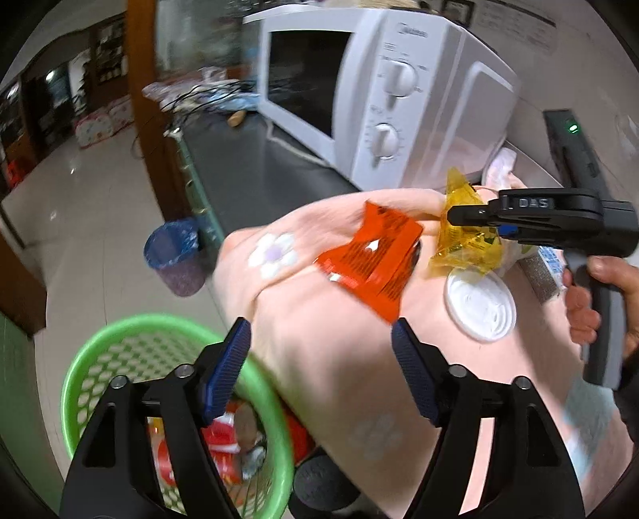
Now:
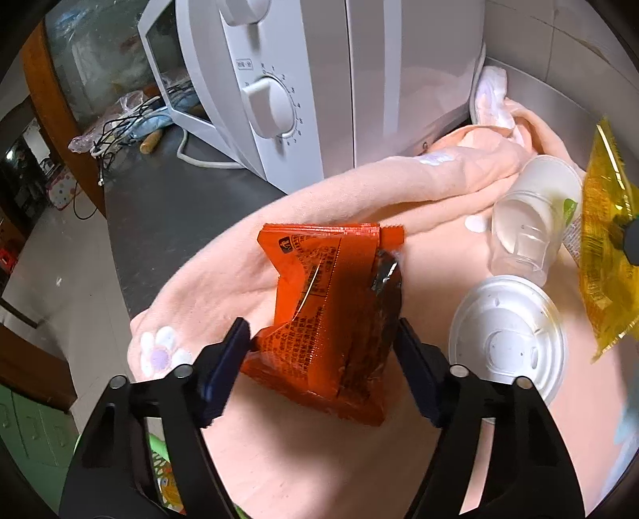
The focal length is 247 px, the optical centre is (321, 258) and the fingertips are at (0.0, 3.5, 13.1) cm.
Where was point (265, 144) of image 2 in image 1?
[364, 157]
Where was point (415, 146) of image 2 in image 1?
[442, 188]
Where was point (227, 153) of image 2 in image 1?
[317, 152]
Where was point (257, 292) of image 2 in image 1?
[345, 235]
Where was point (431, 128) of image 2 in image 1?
[453, 181]
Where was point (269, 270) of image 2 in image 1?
[359, 223]
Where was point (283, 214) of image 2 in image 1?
[377, 197]
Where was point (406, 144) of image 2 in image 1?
[437, 185]
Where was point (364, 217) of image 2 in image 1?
[411, 215]
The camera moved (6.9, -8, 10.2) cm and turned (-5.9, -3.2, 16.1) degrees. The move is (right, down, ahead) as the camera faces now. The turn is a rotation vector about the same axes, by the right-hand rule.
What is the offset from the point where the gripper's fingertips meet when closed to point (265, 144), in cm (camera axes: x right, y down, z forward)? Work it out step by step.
Match in image 1: (364, 157)
Lens distortion: too large to triangulate
Estimated depth ≈ 16.1 cm
Right of the camera ≈ -4.1 cm
Down from the camera ≈ -8.2 cm
From the fingertips = (right, down, depth) - fingertips = (-4.1, -8.2, 16.1) - (0.0, 3.5, 13.1) = (-4.1, -11.7, 3.0) cm
Would the fingertips close on that exact spot? no
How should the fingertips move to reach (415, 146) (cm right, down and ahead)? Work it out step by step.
Match in image 1: (442, 188)
Lens distortion: too large to triangulate
Estimated depth ≈ 19.2 cm
Right of the camera ≈ 8.4 cm
Down from the camera ≈ -9.9 cm
From the fingertips = (right, down, depth) - fingertips = (8.4, -9.9, 19.2) - (0.0, 3.5, 13.1) = (8.4, -13.4, 6.1) cm
Would the fingertips close on that exact spot? no
